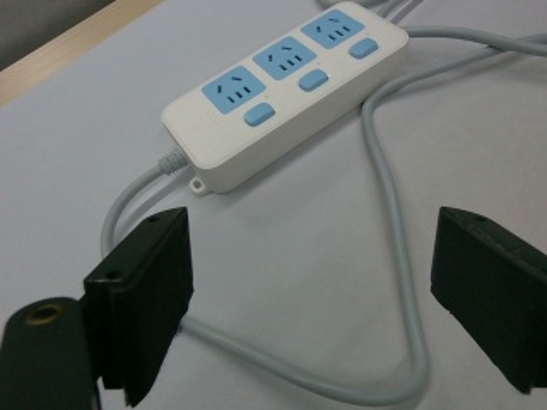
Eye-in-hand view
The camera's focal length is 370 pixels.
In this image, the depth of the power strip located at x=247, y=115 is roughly 9.1 in.
